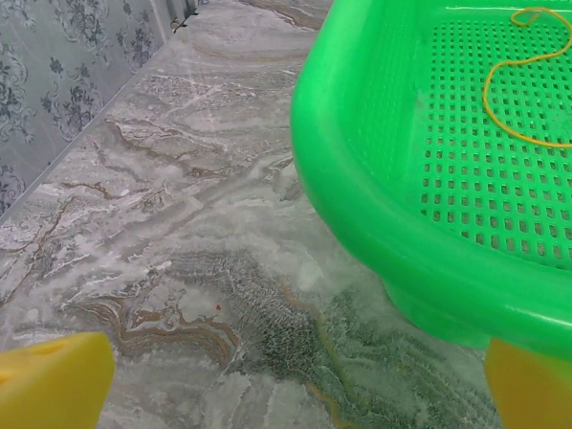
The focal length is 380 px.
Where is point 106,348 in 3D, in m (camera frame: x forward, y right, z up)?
(0.094, -0.045, -0.033)

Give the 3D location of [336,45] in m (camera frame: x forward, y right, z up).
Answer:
(0.118, 0.016, 0.053)

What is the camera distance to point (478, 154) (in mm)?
212

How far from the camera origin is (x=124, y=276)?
0.19 metres

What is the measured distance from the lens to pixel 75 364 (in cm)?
8.1

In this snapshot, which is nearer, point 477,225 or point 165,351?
point 165,351

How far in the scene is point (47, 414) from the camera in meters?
0.07

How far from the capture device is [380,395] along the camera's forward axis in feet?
0.47

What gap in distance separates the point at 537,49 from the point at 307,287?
10.23 inches

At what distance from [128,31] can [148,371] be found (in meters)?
0.36

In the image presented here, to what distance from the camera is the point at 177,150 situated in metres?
0.24

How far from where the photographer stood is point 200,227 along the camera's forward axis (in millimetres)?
202

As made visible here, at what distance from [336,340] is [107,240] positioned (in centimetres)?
13.1

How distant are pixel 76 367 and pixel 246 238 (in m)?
0.12

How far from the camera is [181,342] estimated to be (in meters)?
0.16

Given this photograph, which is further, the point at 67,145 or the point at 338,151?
the point at 67,145

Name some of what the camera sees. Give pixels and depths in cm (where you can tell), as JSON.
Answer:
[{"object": "yellow-olive cable", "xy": [486, 93]}, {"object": "green basket", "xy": [363, 204], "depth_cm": 7.7}]
